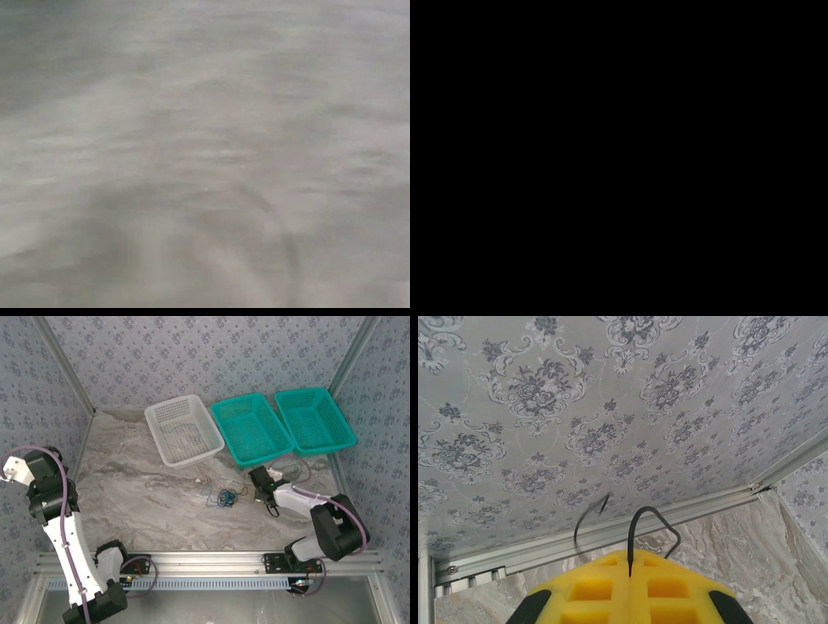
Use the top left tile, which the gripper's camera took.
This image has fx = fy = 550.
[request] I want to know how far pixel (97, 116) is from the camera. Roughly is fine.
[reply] 10 cm
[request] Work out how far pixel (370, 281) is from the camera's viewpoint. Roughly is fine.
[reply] 11 cm
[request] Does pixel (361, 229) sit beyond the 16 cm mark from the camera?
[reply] no
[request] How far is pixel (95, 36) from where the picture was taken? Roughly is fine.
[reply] 10 cm
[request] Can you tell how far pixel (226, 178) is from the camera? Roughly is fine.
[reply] 10 cm
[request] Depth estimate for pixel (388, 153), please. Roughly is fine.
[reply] 11 cm
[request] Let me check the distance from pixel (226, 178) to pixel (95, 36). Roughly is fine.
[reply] 4 cm
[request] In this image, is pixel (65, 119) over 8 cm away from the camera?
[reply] yes
